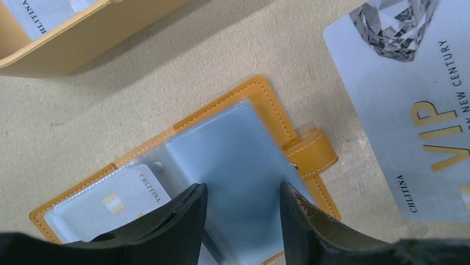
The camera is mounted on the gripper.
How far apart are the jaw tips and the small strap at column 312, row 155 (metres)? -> 0.044 m in a straight line.
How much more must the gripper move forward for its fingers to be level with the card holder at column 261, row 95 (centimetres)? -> Close to 3.8 cm.
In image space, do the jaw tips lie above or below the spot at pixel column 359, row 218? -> In the image, the jaw tips are above the spot at pixel column 359, row 218.
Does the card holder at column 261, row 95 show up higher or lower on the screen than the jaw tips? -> The card holder at column 261, row 95 is higher in the 2D image.
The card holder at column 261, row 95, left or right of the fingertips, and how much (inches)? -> Should be 0.4 in to the right.
